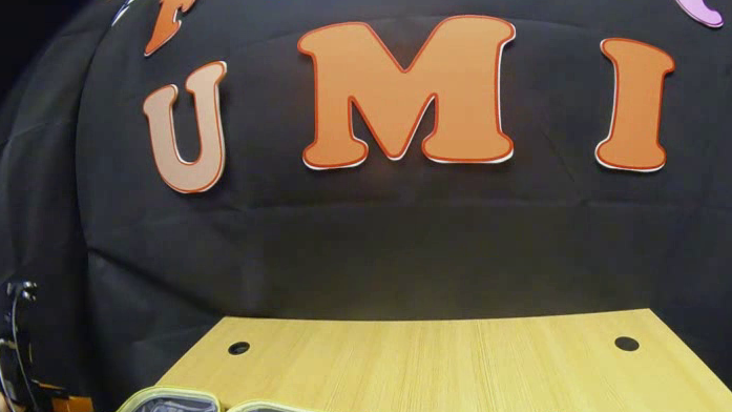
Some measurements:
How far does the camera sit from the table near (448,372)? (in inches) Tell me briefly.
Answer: Approximately 20 inches.
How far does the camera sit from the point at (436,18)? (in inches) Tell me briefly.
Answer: Approximately 19 inches.
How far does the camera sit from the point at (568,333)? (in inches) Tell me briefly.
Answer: Approximately 21 inches.
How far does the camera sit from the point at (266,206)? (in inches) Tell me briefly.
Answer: Approximately 27 inches.
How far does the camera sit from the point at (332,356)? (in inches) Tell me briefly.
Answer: Approximately 24 inches.
